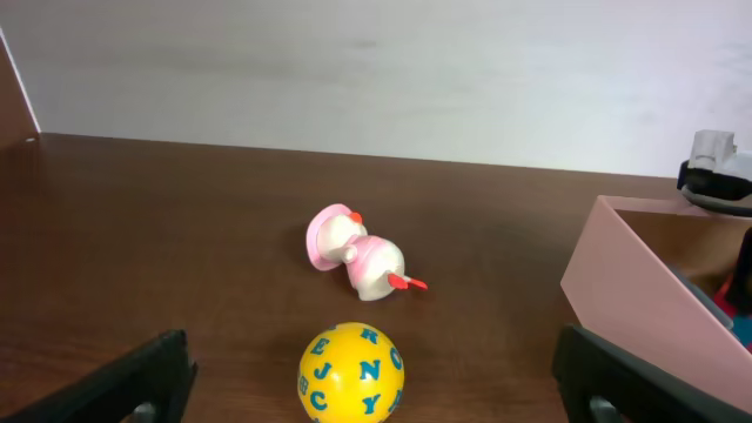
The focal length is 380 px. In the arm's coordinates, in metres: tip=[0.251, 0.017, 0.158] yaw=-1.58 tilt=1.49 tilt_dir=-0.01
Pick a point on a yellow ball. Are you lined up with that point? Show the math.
Yellow ball: at (350, 371)
Spot straight below the gripper: below the picture
Error right in the picture: about -0.007 m
Error up in the picture: about 0.078 m
Picture right, in the arm's axes = (cos(yaw), sin(yaw)) = (cos(-1.58), sin(-1.58)) = (-0.009, -1.000)
Picture up, in the arm's axes = (-sin(yaw), cos(yaw)) = (1.000, -0.009)
Move = error right * picture right + error up * picture up = -0.007 * (-0.009, -1.000) + 0.078 * (1.000, -0.009) = (0.078, 0.006) m
Target = tip + move = (0.251, 0.017) + (0.078, 0.006) = (0.329, 0.023) m
Distance to move = sqrt(0.078^2 + 0.006^2) = 0.078 m
Lined up (within 0.02 m)? 0.078 >= 0.02, so no
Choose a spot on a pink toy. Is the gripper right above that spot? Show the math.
Pink toy: at (341, 242)
Spot straight below the gripper: below the picture
Error right in the picture: about -0.024 m
Error up in the picture: about 0.221 m
Picture right, in the arm's axes = (cos(yaw), sin(yaw)) = (cos(-1.58), sin(-1.58)) = (-0.009, -1.000)
Picture up, in the arm's axes = (-sin(yaw), cos(yaw)) = (1.000, -0.009)
Move = error right * picture right + error up * picture up = -0.024 * (-0.009, -1.000) + 0.221 * (1.000, -0.009) = (0.221, 0.022) m
Target = tip + move = (0.251, 0.017) + (0.221, 0.022) = (0.472, 0.039) m
Distance to move = sqrt(0.221^2 + 0.022^2) = 0.222 m
Lined up (within 0.02 m)? 0.222 >= 0.02, so no
